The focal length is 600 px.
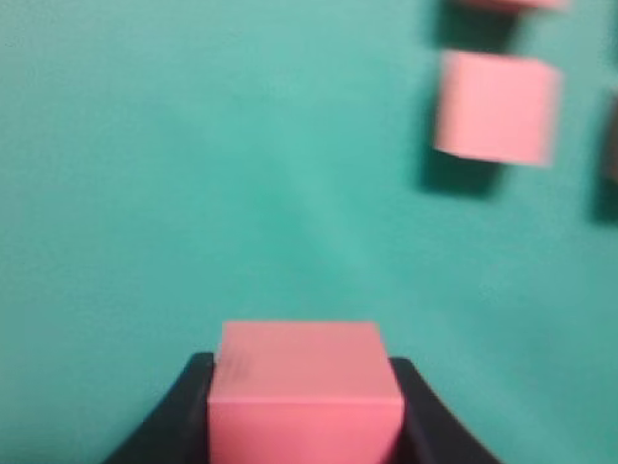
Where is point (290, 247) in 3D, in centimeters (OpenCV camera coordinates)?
(-0.7, 0.6, 23.0)

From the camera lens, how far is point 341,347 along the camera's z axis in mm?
116

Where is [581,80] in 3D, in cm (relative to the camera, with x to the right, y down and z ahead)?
(9.3, -5.2, 20.9)

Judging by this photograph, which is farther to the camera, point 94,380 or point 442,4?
point 94,380

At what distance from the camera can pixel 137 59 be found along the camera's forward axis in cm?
21.5

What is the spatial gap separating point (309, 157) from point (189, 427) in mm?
144

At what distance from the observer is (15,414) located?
256mm

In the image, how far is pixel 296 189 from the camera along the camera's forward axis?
0.736 ft

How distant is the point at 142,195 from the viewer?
0.750 ft

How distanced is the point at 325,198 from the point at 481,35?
7.8cm

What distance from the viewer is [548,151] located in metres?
0.215

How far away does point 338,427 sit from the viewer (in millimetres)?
97

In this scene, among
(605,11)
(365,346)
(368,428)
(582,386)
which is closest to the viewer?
(368,428)

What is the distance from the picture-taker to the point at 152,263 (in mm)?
236

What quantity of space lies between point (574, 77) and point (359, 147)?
0.077m

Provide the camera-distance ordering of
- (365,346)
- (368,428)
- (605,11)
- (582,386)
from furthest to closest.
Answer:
(582,386), (605,11), (365,346), (368,428)

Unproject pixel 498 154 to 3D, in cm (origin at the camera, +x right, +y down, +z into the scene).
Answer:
(5.9, -2.4, 18.7)

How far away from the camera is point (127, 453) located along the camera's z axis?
83 mm

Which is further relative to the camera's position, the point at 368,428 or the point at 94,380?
the point at 94,380

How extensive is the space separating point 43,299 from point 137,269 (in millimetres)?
41

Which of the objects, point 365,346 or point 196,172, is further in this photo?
point 196,172

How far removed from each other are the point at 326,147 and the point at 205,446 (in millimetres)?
144

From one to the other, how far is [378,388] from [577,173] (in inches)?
5.90
